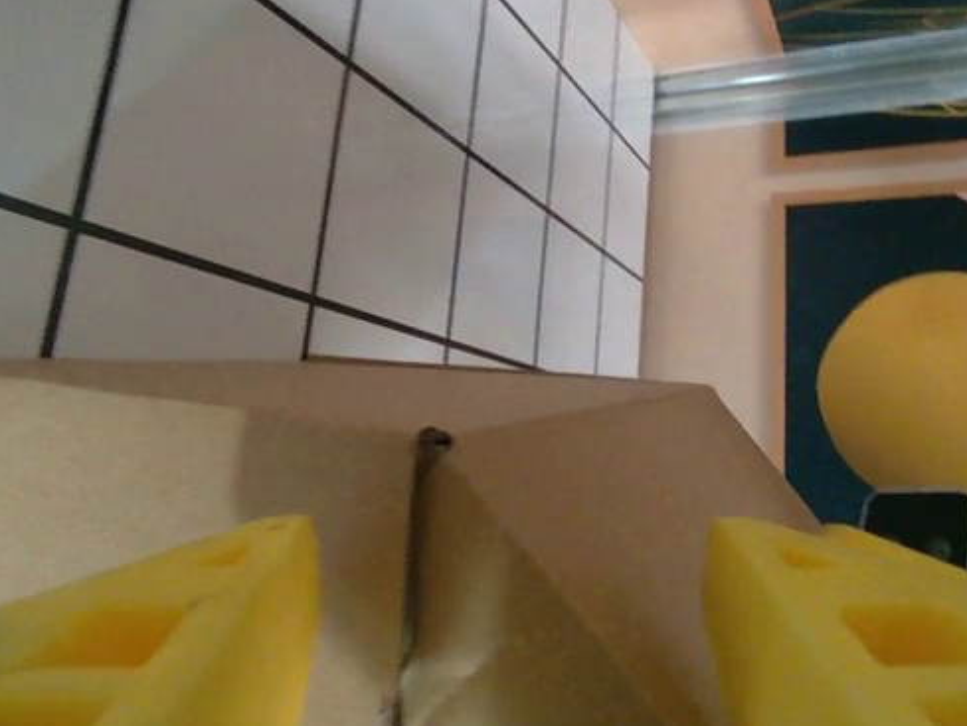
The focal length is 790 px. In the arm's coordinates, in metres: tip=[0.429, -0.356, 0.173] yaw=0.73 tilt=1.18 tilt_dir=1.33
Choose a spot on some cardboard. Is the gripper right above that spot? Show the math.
Cardboard: at (20, 479)
Where the gripper would land: (437, 543)
Error right in the image ≈ 0.004 m
Error up in the image ≈ -0.001 m
Image right, in the arm's axes = (cos(yaw), sin(yaw)) = (cos(0.73), sin(0.73)) = (0.745, 0.667)
Image up, in the arm's axes = (-sin(yaw), cos(yaw)) = (-0.667, 0.745)
Move = error right × image right + error up × image up = 0.004 × (0.745, 0.667) + (-0.001) × (-0.667, 0.745) = (0.004, 0.002) m
Target = tip + move = (0.429, -0.356) + (0.004, 0.002) = (0.433, -0.354) m
Length of the move = √(0.004² + 0.002²) = 0.004 m
Lined up (within 0.02 m)? 0.004 < 0.02, so yes
